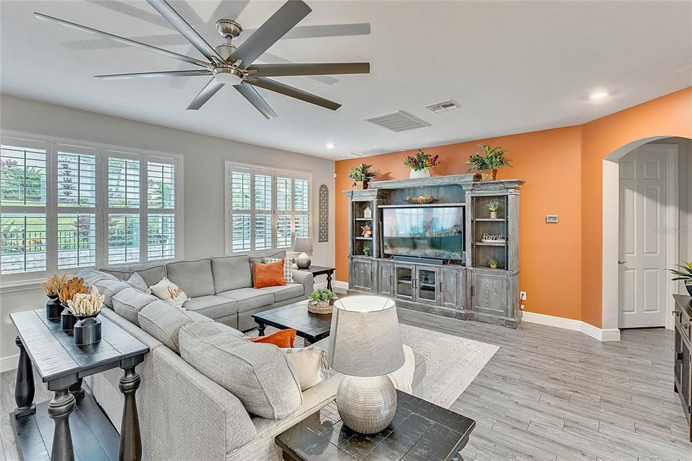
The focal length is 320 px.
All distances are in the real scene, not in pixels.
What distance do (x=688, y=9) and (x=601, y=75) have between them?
2.88 ft

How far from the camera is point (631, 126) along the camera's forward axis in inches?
141

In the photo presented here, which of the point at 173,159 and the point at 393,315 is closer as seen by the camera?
the point at 393,315

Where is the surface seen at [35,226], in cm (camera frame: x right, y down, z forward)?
(-338, -5, 350)

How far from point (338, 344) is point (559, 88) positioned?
3.35 meters

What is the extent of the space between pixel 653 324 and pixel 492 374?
118 inches

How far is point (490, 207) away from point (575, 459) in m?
3.48

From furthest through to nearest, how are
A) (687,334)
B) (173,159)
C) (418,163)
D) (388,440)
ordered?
(418,163), (173,159), (687,334), (388,440)

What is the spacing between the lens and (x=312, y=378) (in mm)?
1649

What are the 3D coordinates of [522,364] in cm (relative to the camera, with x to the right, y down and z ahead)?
(186, 141, 338)

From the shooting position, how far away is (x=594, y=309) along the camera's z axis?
414 centimetres

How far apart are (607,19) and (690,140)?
382cm

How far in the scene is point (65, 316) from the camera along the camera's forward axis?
213 centimetres

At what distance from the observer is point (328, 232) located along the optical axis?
704cm

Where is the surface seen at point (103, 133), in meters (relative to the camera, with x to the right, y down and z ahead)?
(-3.01, -1.20, 3.99)

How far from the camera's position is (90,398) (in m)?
2.64

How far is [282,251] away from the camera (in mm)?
5414

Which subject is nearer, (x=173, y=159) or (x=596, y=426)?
(x=596, y=426)

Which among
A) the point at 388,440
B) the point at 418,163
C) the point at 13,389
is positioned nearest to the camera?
the point at 388,440

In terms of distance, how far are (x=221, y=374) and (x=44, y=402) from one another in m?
2.42

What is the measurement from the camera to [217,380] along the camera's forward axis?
1.40 m

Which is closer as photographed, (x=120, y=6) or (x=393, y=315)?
(x=393, y=315)

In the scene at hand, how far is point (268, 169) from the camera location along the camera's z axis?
19.1ft
